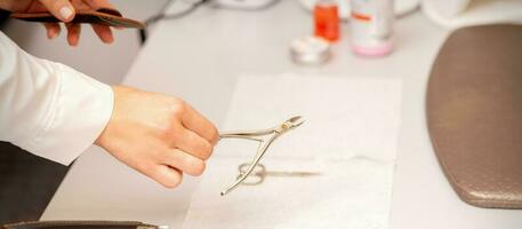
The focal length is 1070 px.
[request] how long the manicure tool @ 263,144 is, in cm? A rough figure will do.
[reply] Approx. 11 cm
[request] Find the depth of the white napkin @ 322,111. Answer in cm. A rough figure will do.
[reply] Approx. 120 cm
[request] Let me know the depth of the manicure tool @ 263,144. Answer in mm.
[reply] Approx. 1108 mm
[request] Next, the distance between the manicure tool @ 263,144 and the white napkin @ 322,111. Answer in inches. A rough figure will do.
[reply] Approx. 5 in
